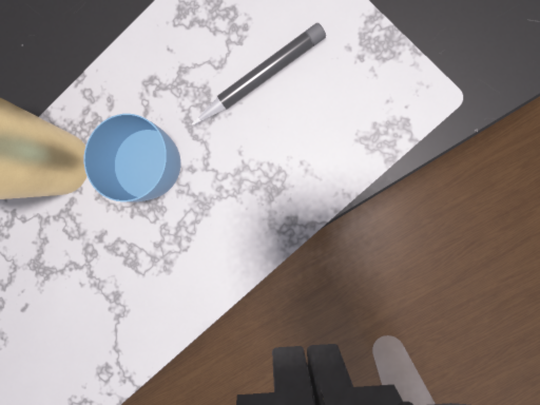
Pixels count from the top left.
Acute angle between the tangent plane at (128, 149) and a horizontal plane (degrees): 0
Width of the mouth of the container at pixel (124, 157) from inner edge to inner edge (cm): 6.6
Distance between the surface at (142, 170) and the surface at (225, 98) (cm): 9.5
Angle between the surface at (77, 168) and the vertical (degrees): 6
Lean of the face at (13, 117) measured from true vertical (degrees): 7
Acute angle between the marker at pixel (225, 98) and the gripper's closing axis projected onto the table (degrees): 31
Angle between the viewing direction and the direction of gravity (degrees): 10
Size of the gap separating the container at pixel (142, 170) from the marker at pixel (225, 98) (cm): 2.1
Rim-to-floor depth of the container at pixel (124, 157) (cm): 3.6
